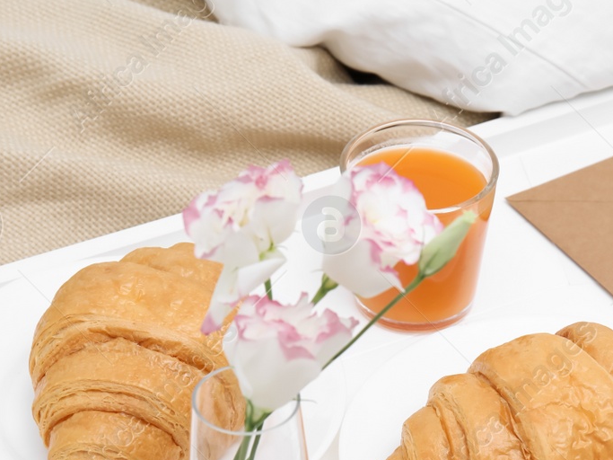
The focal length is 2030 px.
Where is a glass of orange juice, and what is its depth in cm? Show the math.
Location: (446, 199)
Endpoints: (429, 119), (439, 328)
Size in pixels = sqrt((439 - 429)**2 + (328 - 119)**2) = 209 px
Real size ~ 10.1 cm
Distance = focal length * real size / size in pixels = 2030 * 10.1 / 209 = 98.1 cm
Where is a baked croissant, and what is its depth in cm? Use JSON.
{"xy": [545, 427], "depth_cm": 85.2}
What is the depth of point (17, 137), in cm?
105.4
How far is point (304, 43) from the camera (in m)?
1.112
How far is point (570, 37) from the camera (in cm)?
109.6
